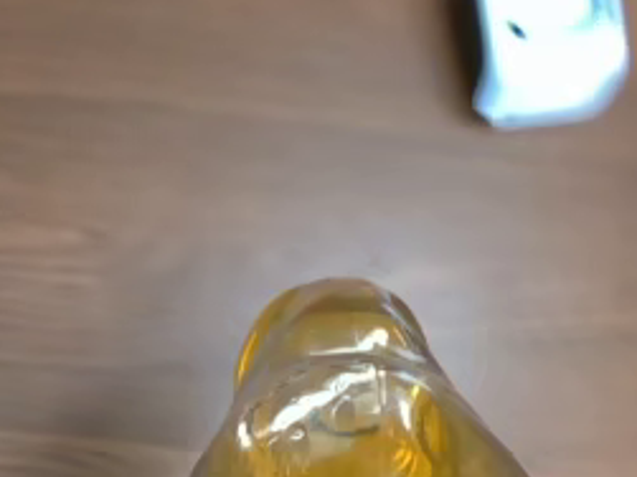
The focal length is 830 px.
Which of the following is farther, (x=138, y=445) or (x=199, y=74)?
(x=199, y=74)

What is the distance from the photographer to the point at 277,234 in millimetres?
528

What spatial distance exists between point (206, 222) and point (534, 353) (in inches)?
9.00

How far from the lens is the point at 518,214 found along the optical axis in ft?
1.83

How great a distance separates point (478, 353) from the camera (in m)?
0.53

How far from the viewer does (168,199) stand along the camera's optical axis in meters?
0.52

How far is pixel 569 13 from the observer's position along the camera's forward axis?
20.41 inches

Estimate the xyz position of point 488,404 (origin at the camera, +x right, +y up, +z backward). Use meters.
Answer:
(0.109, -0.106, -0.521)

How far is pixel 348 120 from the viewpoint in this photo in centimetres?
55.7

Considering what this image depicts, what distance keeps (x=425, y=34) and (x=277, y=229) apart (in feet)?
0.59

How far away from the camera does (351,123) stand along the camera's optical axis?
1.826 feet

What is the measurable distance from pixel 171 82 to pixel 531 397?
31.0 centimetres

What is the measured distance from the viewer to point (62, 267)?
502 millimetres

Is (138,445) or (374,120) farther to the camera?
(374,120)

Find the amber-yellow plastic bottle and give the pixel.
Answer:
(346, 473)

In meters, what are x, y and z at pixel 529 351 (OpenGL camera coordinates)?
(0.139, -0.074, -0.534)

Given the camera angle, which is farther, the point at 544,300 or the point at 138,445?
the point at 544,300

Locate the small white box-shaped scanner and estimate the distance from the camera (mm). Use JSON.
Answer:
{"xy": [546, 1], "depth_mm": 516}

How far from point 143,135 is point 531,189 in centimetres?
26.2
